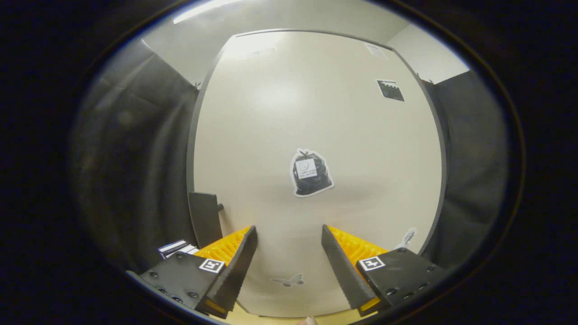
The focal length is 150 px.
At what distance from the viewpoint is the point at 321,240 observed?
146 millimetres

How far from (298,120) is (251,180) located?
9.5 cm

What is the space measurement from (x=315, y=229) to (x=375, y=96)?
0.211 meters

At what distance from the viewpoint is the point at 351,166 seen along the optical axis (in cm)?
15.2

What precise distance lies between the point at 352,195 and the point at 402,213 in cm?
7.8

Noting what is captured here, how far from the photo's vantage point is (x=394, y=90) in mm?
157

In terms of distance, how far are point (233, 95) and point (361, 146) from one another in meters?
0.190

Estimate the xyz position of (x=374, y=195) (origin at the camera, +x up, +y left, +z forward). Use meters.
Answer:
(-0.035, -0.091, 0.146)

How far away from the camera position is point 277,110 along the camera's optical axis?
16.7 cm

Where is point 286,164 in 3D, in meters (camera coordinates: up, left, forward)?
(0.005, 0.007, 0.159)

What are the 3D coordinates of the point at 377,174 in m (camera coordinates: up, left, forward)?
(-0.007, -0.096, 0.149)

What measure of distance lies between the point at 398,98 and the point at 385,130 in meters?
0.080

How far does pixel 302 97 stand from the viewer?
0.166m

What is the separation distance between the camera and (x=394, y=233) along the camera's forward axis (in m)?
0.136

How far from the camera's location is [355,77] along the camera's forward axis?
0.536 feet

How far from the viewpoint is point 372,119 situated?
0.156 m

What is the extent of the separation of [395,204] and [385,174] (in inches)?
1.73

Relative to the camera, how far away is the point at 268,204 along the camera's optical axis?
156mm
